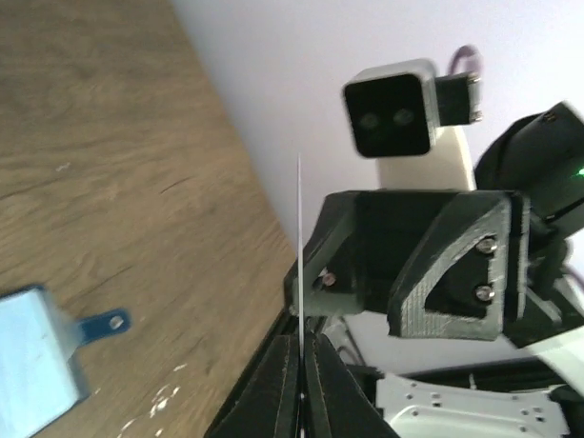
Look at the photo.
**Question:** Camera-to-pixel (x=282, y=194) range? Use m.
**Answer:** 0.736 m

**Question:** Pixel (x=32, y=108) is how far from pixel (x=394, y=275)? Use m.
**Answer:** 0.362 m

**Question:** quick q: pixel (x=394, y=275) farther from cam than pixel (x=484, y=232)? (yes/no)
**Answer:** Yes

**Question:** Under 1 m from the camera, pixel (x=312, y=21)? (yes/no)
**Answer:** Yes

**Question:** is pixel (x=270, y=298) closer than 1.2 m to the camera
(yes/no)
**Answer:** Yes

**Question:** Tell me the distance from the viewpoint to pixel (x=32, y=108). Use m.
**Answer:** 0.352 m

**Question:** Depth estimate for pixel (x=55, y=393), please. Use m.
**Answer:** 0.282 m

